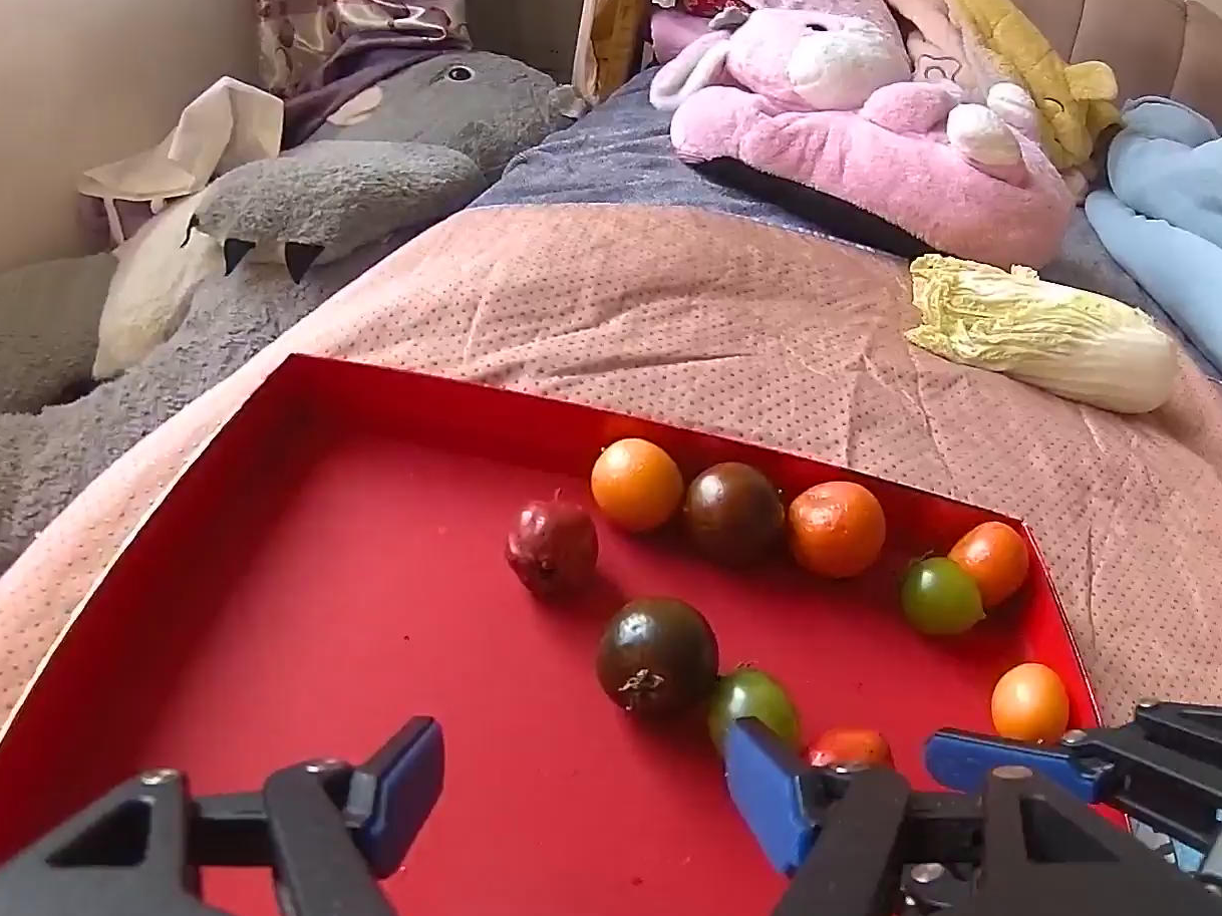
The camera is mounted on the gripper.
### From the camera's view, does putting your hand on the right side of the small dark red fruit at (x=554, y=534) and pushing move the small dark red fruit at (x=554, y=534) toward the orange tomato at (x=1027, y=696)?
No.

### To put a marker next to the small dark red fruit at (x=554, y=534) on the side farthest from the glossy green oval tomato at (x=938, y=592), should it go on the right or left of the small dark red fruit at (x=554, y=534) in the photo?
Left.

